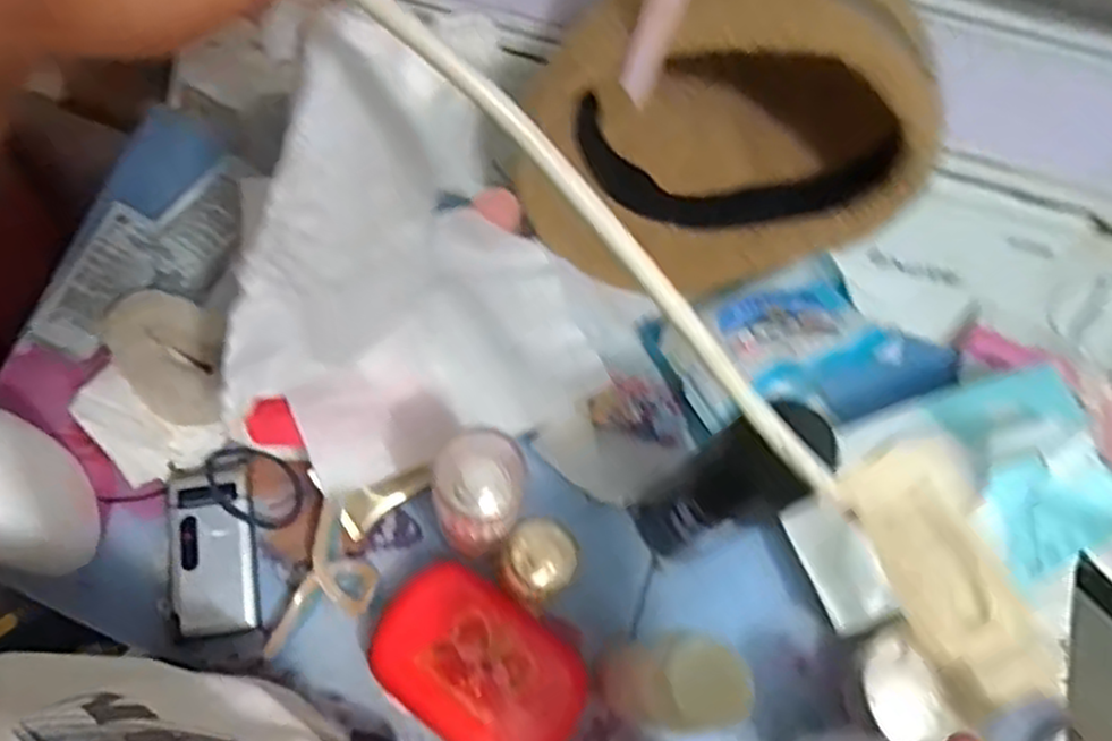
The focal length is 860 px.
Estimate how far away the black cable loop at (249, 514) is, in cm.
56.0
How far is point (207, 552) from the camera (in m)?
0.531
